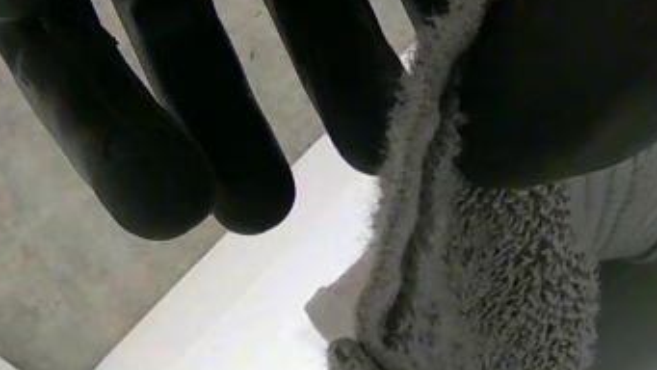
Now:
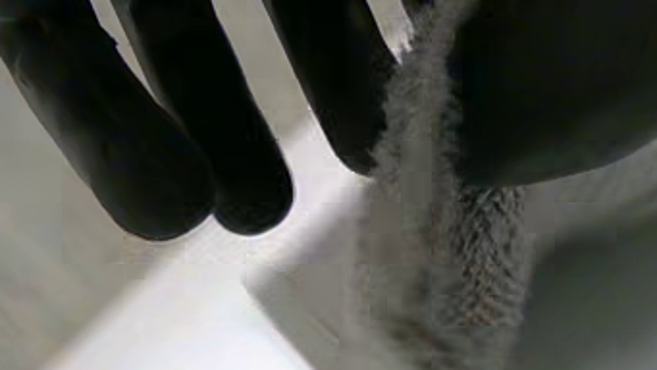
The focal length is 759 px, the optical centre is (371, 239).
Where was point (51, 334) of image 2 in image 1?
[122, 313]
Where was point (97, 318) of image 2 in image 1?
[164, 297]
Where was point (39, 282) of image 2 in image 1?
[110, 264]
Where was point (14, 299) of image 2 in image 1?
[87, 280]
